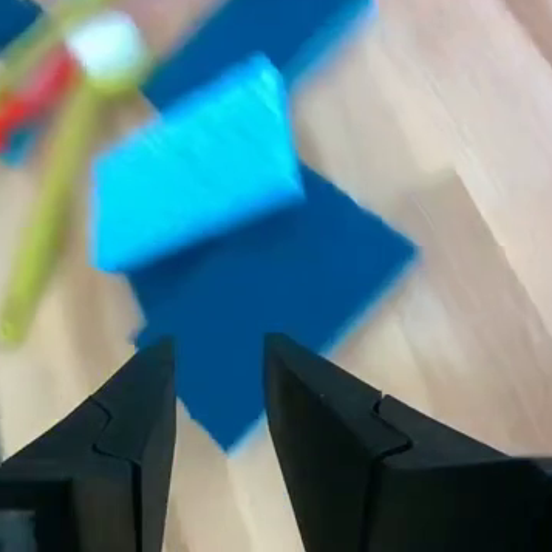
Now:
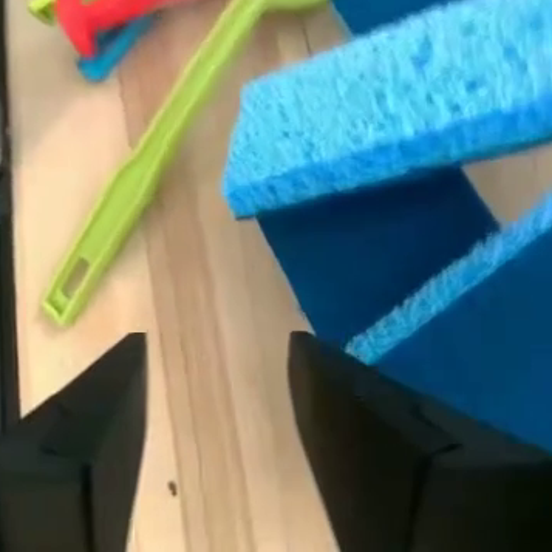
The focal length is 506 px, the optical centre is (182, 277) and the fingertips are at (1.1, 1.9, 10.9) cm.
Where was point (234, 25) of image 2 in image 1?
[79, 120]
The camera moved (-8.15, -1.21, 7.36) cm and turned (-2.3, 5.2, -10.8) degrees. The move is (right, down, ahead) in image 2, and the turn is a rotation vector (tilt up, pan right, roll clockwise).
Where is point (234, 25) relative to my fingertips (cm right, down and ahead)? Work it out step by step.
Match in image 1: (79, 120)
Lens distortion: small
Corrected for the turn = (79, 120) rotated by (2.3, -5.2, 10.8) degrees = (63, 72)
Shift in x = 63 − 234 = -171 px
Pixels from centre = 63 − 182 = -119 px
Depth = (focal length × move right − pixels from centre × move ahead) ÷ shift = (506 × (-8.15) − (-119) × 7.36) ÷ (-171) = (-4123.9 − (-875.84)) ÷ (-171) = -3248.06 ÷ (-171) = 19.0 cm
Right of the camera = (x − centre x) × depth ÷ focal length = (234 − 182) × 19.0 ÷ 506 = 2.0 cm
Down from the camera = (y − centre y) × depth ÷ focal length = (25 − 277) × 19.0 ÷ 506 = -9.5 cm
From the fingertips = (right, down, depth) − fingertips = (2.0, -9.5, 19.0) − (1.1, 1.9, 10.9) = (0.9, -11.4, 8.1) cm
Would closing now pinch that exact spot? no
